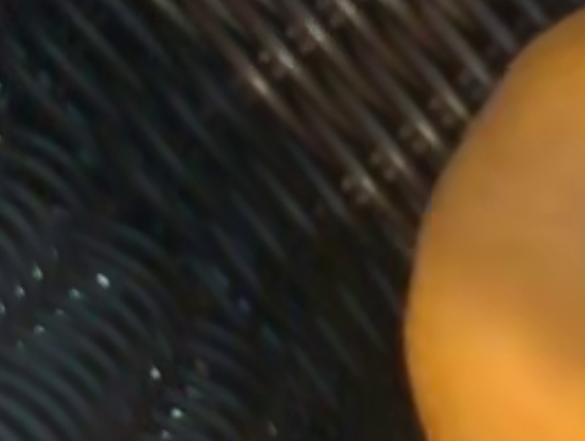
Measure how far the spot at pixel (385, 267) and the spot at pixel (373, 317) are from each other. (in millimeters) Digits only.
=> 8
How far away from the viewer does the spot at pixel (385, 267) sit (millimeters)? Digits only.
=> 190
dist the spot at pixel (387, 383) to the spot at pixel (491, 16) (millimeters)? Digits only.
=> 62
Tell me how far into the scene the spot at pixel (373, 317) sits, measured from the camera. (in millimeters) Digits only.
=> 191
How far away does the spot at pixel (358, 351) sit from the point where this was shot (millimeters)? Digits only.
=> 192
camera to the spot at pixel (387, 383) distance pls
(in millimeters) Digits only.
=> 192
